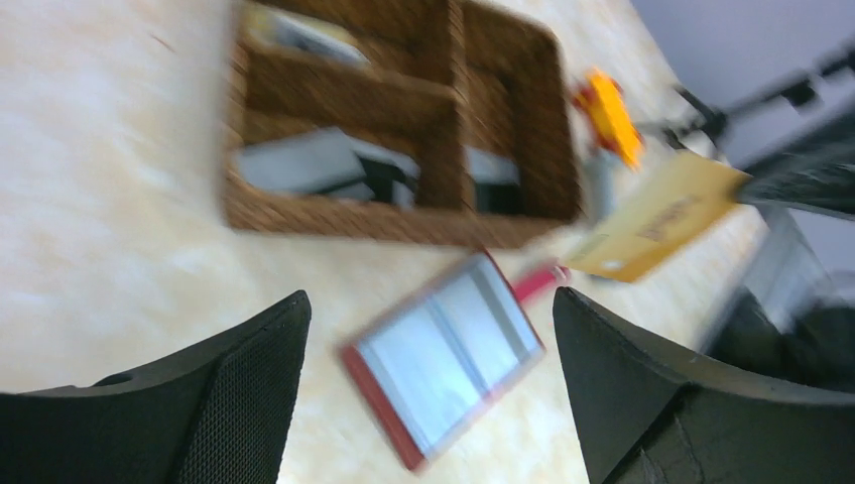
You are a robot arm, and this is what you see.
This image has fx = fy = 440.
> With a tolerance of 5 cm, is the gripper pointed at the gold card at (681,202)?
No.
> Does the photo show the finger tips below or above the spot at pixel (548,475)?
Above.
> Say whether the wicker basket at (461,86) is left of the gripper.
No.
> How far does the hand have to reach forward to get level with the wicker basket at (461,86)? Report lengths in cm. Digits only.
21.2
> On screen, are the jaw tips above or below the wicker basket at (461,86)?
Below.
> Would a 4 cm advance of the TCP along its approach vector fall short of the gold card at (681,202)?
Yes.
